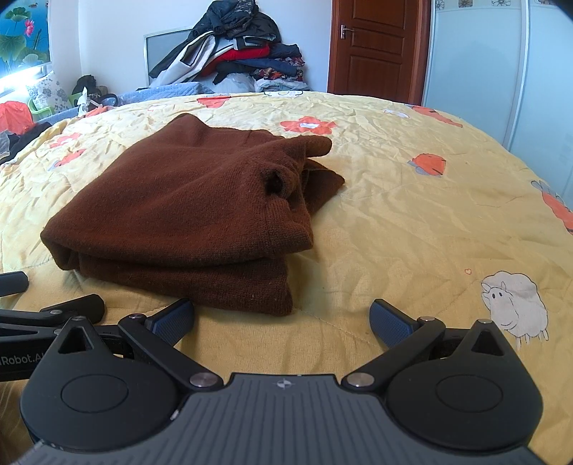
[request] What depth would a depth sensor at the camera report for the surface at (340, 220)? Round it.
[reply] about 18 cm
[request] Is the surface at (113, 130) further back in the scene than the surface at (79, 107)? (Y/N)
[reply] N
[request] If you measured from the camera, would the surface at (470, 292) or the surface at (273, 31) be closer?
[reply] the surface at (470, 292)
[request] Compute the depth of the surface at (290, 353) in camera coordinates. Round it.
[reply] about 11 cm
